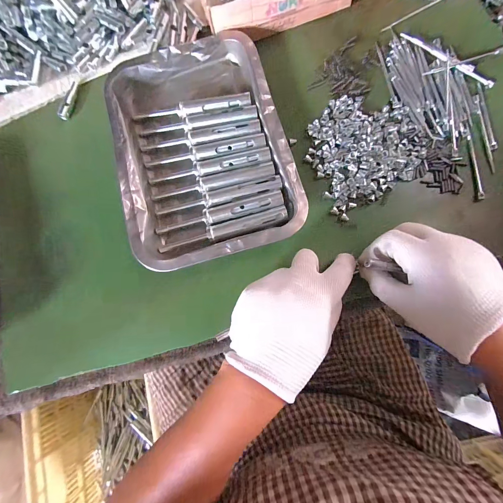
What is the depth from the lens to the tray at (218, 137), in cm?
30.1
